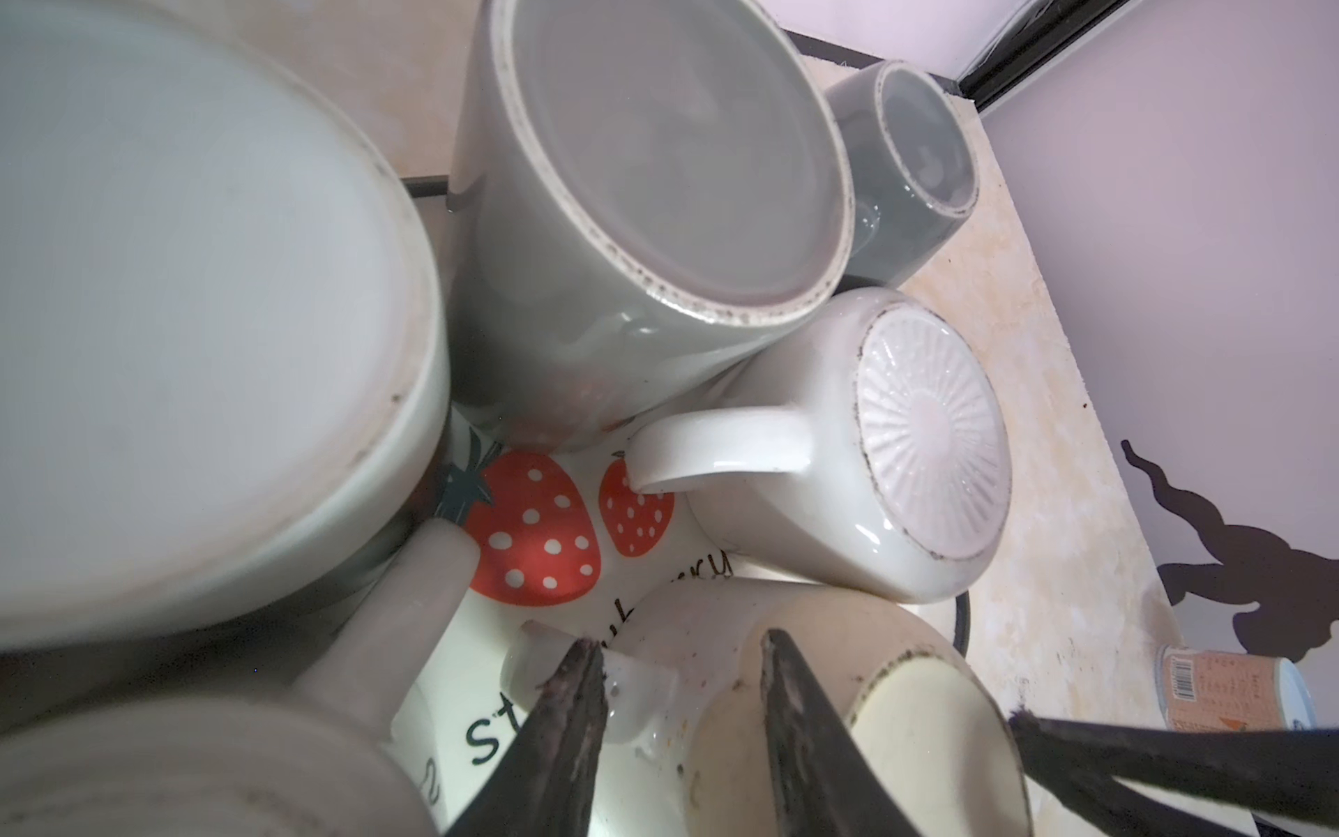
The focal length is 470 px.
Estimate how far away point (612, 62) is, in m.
0.07
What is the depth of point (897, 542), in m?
0.12
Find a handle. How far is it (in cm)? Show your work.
Position in the image: (685, 448)
Opposite edges: (626, 461), (811, 431)
Size in the image = sqrt((811 - 626)^2 + (461 - 431)^2) = 187 px
Real size ≈ 5.0 cm
Distance from the camera = focal length * real size / size in the image = 470 * 5.0 / 187 = 12.6 cm
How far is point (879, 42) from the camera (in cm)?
40.7
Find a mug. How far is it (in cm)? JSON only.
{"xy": [844, 475], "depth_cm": 12.0}
